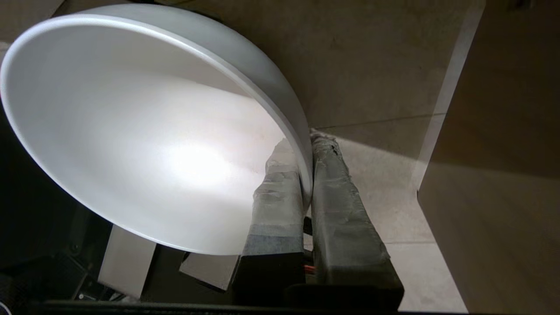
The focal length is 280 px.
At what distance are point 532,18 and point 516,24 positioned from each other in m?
0.029

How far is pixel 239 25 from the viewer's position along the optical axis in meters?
0.622

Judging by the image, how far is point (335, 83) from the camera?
2.064 ft

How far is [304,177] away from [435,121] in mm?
605

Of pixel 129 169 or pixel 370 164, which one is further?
pixel 370 164

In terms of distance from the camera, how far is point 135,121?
0.170 metres

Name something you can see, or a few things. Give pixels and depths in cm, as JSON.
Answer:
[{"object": "dish", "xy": [144, 131], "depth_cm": 17.5}, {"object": "floor", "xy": [371, 174], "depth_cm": 67.8}]

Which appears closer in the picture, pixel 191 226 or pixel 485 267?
pixel 191 226

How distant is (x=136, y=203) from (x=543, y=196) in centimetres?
38.3

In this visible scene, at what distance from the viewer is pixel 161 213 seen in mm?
183

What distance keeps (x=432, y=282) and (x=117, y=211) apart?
0.769 m

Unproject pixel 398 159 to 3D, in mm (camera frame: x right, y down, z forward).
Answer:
(271, 3, 656)

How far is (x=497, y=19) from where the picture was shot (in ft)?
1.485

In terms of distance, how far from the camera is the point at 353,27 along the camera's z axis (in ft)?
1.914

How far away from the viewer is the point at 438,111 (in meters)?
0.605

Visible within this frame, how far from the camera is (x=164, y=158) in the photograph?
185mm

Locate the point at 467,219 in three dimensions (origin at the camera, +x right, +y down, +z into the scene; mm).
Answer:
(285, 94, 430)
